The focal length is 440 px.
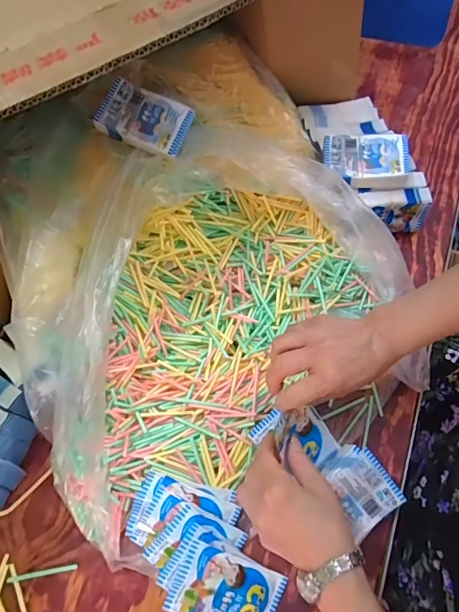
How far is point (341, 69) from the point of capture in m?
0.588

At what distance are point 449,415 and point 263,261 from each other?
0.305m

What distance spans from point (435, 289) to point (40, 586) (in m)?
0.500

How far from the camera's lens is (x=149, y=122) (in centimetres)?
55.2

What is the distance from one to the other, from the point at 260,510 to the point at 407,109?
0.645 m

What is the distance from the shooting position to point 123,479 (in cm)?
48.7

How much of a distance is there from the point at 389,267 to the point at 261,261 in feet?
0.531

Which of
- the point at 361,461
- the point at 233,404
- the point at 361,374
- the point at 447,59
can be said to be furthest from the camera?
the point at 447,59

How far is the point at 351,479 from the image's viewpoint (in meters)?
0.438

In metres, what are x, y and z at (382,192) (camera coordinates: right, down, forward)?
(0.195, -0.144, 0.532)

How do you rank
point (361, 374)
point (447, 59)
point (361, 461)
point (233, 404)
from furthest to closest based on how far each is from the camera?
point (447, 59), point (233, 404), point (361, 461), point (361, 374)

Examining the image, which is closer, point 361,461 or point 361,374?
point 361,374

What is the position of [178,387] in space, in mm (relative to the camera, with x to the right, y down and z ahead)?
(-56, 93, 513)

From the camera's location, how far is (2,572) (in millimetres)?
495

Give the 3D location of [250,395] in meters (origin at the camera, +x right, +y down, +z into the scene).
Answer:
(0.026, 0.102, 0.503)

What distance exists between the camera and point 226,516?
0.467 m

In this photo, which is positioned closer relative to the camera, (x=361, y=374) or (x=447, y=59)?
(x=361, y=374)

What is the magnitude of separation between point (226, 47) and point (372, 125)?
22.9cm

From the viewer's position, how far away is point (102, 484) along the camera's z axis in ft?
1.545

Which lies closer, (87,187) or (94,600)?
(94,600)

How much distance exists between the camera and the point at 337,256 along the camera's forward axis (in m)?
0.541

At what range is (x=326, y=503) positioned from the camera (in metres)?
0.373

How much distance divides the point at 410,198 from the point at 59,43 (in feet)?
1.360
